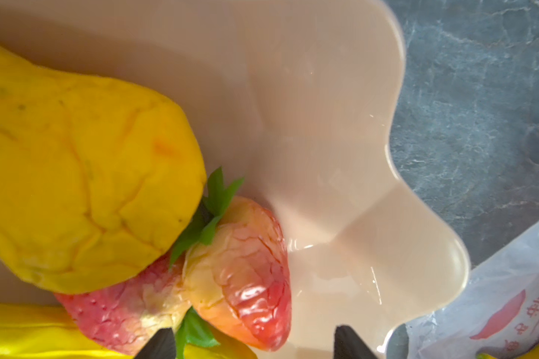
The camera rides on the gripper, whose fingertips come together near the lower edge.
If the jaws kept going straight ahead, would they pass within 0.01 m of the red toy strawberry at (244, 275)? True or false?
false
